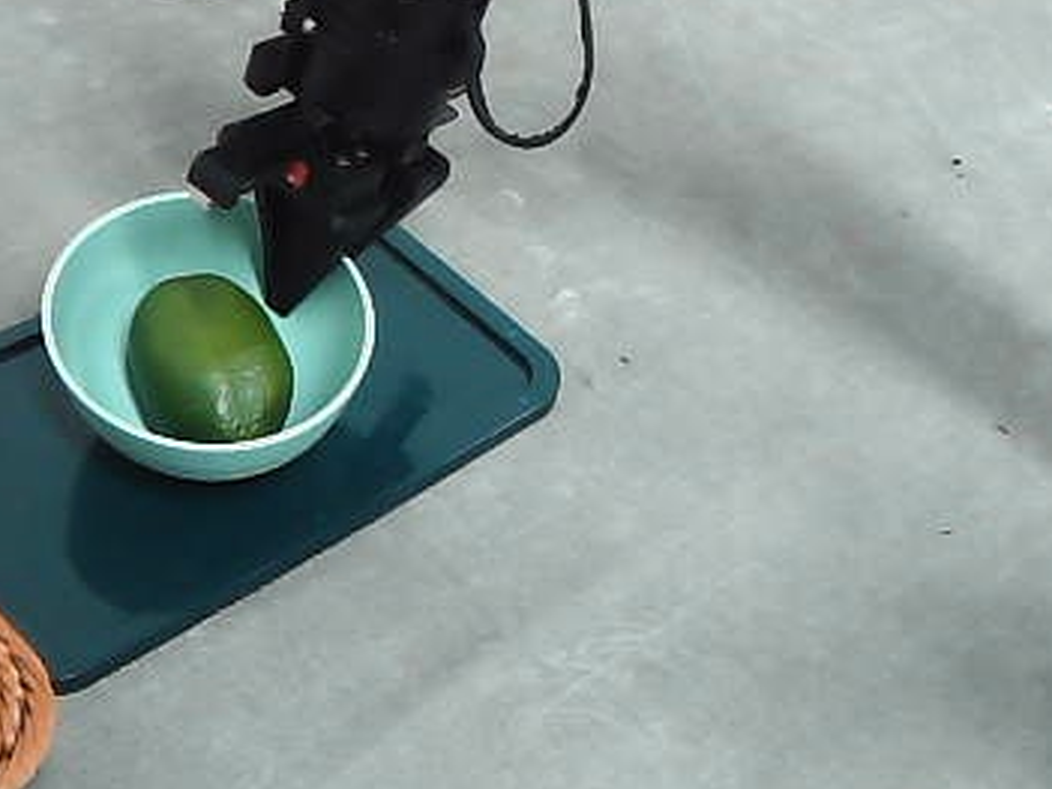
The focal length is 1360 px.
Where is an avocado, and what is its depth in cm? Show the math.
Pixel: (211, 355)
Opposite edges: (127, 358), (289, 358)
Size in pixels = 289 - 127 = 162 px
Actual size ≈ 6.0 cm
Distance from the camera = focal length × actual size / size in pixels = 1360 × 6.0 / 162 = 50.4 cm
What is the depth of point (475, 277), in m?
0.62
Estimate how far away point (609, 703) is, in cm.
48.1
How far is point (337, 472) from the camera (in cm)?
53.2
